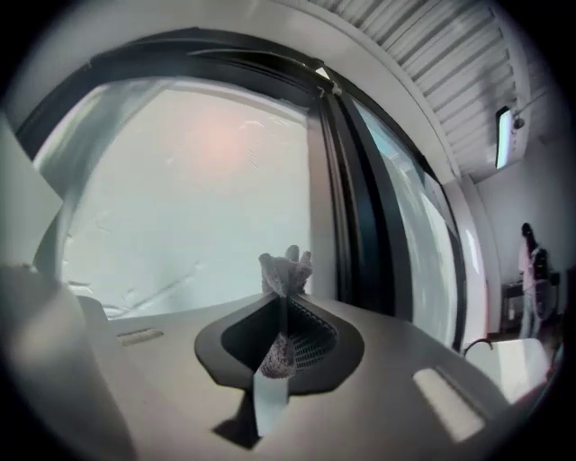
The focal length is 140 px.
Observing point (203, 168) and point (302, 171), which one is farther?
point (302, 171)

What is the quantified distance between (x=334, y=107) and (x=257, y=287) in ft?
1.250

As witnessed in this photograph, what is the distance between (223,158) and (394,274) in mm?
289

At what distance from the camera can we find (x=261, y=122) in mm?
251

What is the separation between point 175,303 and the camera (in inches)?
4.66

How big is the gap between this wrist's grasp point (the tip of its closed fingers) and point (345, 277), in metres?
0.078

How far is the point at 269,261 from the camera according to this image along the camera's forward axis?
0.363 ft

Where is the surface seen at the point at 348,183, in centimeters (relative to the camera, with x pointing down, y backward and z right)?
(-6.2, -17.1, 8.3)

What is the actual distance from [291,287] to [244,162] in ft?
0.664

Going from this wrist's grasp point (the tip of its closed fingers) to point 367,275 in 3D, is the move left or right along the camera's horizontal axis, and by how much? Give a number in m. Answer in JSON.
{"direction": "right", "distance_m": 0.093}

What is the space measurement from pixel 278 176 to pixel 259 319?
0.210 m

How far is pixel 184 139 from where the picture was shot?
0.174m

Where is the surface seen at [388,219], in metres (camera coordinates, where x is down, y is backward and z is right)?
(-0.013, -0.156, 0.133)

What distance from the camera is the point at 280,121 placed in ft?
0.908

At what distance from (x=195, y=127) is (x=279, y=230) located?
0.246 metres

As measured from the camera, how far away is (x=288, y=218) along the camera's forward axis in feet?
0.685

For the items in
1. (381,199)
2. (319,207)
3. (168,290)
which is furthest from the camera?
(319,207)

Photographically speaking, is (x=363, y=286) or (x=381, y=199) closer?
(x=363, y=286)

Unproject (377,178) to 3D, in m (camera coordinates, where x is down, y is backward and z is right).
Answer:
(-0.076, -0.178, 0.136)

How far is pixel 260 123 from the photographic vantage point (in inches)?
9.81

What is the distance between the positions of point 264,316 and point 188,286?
111 mm

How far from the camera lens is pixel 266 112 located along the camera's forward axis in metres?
0.269

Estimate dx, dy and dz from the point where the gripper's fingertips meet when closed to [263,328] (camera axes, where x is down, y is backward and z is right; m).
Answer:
(0.016, 0.025, -0.010)

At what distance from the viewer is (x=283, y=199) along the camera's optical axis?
21.5cm

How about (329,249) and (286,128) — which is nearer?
(329,249)

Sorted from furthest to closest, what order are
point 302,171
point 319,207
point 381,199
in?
point 302,171 > point 319,207 > point 381,199

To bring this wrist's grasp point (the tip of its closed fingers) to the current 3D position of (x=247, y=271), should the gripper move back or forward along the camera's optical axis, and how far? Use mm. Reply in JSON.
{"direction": "forward", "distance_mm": 56}
